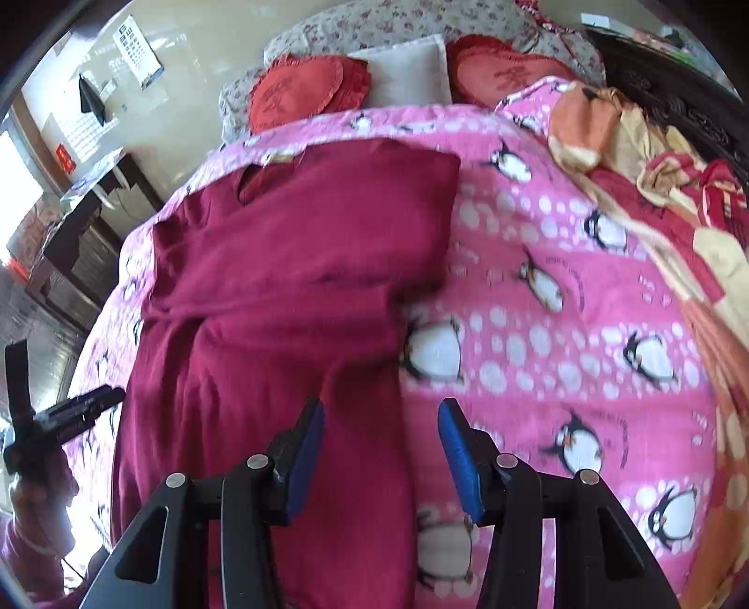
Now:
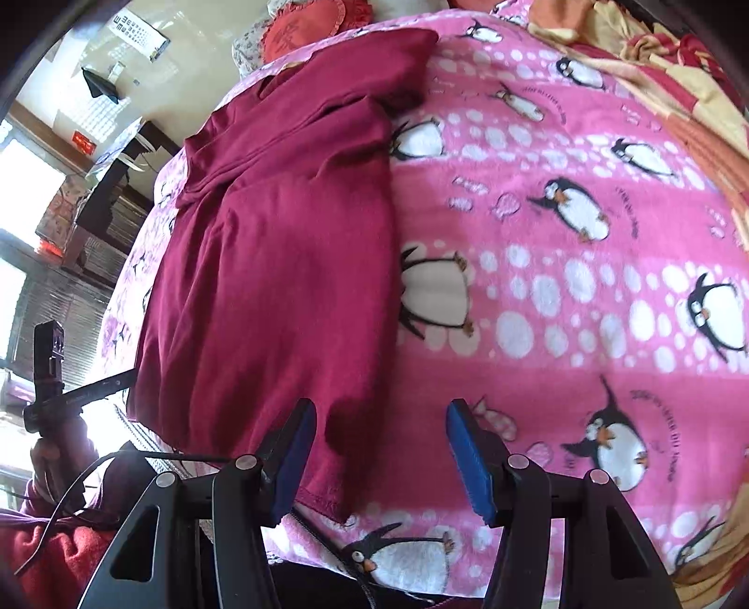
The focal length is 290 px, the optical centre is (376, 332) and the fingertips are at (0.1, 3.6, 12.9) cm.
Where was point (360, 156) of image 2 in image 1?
[368, 369]
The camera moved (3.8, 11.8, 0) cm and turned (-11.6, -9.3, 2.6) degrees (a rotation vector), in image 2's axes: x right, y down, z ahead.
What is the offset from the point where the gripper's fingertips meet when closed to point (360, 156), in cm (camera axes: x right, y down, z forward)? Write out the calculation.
In image 1: (368, 369)
Lens distortion: too large to triangulate
Depth by eye ≈ 18.6 cm
Right of the camera ≈ -1.2 cm
Down from the camera ≈ -13.1 cm
From the fingertips = (right, down, depth) - fingertips = (-1.2, -13.1, 18.6) - (0.1, 3.6, 12.9) = (-1.3, -16.7, 5.7) cm
Would closing now pinch that exact spot? no
